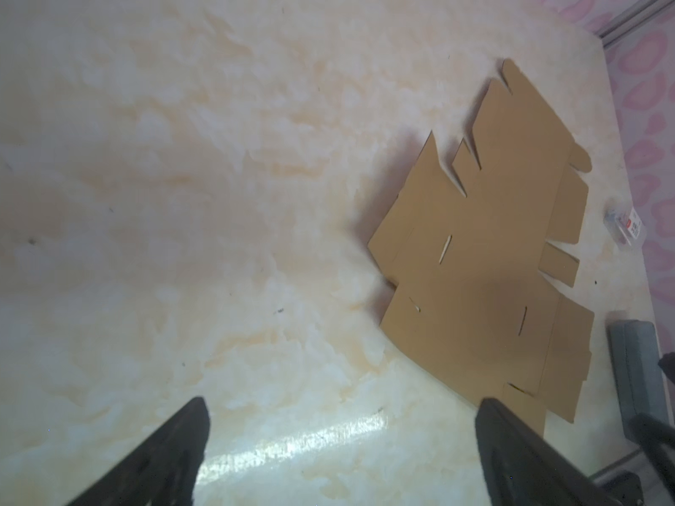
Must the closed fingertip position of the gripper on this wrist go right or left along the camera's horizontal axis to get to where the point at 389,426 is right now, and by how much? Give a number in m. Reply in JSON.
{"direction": "right", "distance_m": 0.049}

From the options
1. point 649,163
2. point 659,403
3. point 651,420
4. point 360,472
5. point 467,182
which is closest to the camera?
point 651,420

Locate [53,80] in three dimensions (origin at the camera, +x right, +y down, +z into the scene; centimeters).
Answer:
(-20.4, -11.6, 20.7)

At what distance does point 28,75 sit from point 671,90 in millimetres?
921

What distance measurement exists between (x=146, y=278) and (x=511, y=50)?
1.862 feet

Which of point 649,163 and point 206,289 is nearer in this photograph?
point 206,289

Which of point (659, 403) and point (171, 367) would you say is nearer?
point (171, 367)

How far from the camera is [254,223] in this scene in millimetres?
248

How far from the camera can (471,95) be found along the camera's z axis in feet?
1.269

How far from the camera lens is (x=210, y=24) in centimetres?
25.8

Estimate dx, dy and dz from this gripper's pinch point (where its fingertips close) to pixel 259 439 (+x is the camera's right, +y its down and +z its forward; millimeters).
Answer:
(-62, 87, 131)

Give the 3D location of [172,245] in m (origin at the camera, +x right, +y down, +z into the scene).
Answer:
(-0.127, -0.005, 0.221)

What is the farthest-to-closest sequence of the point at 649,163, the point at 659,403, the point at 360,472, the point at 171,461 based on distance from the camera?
the point at 649,163, the point at 659,403, the point at 360,472, the point at 171,461

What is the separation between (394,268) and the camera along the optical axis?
297 mm

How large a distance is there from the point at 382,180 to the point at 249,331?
0.194 metres

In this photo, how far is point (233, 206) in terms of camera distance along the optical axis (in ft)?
0.797

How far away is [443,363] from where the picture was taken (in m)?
0.303

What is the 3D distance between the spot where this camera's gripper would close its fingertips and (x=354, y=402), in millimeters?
184

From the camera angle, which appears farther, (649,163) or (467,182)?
(649,163)

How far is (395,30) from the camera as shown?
1.142 ft

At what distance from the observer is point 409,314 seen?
0.295 metres

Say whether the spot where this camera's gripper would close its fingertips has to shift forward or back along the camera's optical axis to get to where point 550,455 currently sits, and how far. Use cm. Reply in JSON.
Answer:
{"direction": "back", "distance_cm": 2.8}

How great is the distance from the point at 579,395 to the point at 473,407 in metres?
0.201

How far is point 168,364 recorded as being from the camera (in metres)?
0.209

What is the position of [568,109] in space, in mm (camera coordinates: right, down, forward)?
(401, -233, 485)

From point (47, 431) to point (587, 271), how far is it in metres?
0.632

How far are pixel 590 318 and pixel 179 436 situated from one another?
1.692ft
